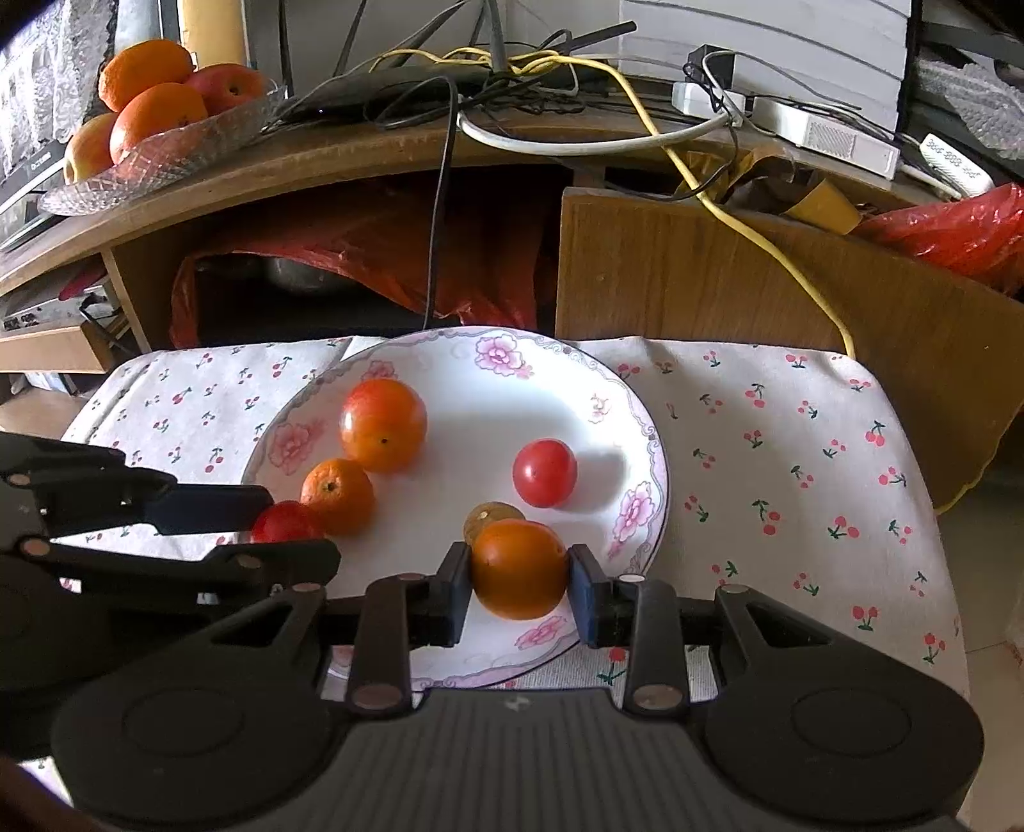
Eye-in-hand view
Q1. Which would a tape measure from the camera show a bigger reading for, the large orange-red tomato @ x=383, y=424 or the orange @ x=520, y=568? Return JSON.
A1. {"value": "the large orange-red tomato"}

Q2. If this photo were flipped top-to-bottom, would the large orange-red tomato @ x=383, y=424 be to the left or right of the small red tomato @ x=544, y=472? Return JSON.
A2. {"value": "left"}

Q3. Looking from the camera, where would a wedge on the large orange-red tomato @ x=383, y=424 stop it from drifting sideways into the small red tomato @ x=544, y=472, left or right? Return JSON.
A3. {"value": "right"}

